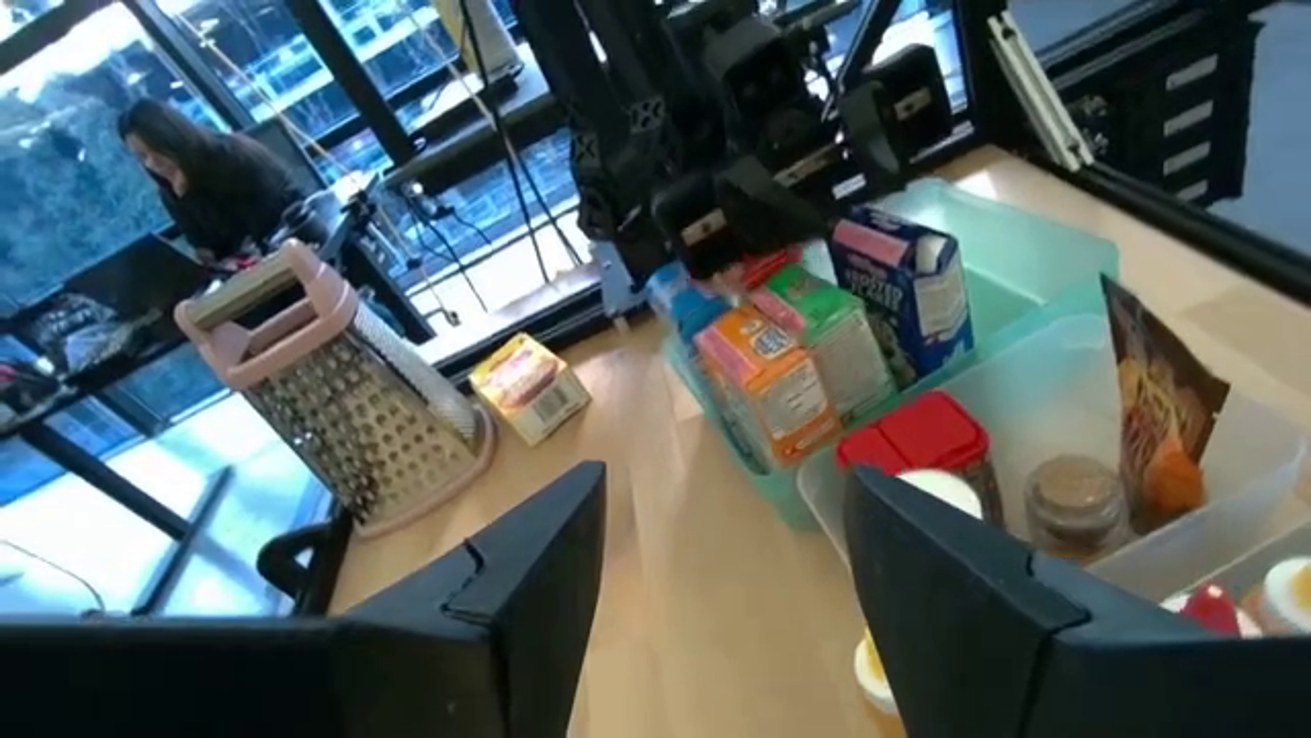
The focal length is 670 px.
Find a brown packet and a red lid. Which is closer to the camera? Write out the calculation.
Brown packet: at (1172, 390), depth ~ 25.8 cm
Red lid: at (935, 433), depth ~ 31.9 cm
Comparison: 25.8 < 31.9
Answer: brown packet
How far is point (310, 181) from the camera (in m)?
2.442
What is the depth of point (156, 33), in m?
2.673
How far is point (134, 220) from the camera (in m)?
3.057
